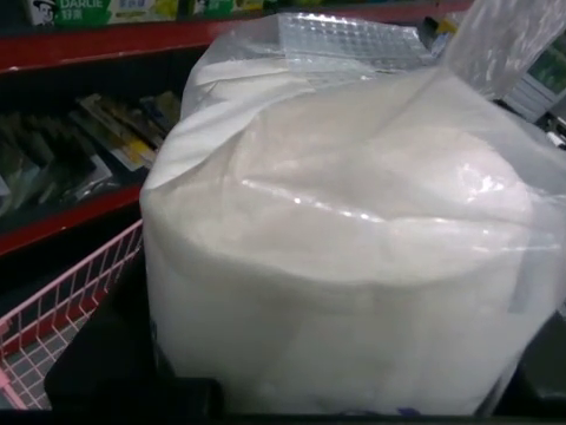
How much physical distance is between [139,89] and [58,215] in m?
0.442

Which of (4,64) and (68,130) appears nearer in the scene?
(4,64)

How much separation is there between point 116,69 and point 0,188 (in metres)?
0.437

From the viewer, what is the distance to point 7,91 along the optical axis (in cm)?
83.3

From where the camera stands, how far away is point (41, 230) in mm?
807

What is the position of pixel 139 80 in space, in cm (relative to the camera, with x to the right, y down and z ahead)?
(-39.7, -36.4, 105.9)

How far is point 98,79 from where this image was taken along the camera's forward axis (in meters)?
0.967

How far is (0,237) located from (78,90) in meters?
0.408

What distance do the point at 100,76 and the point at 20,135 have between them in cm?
25.0

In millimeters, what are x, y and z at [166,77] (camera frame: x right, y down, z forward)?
(-339, -393, 1116)

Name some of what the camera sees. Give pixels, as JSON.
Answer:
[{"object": "bagged roll pack", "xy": [351, 260]}]

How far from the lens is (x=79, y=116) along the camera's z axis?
942mm

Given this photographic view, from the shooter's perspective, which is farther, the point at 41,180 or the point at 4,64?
the point at 41,180

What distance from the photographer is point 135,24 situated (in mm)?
607

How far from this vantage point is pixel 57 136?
2.863 feet

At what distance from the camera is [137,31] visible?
2.007 ft

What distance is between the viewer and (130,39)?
0.610 m
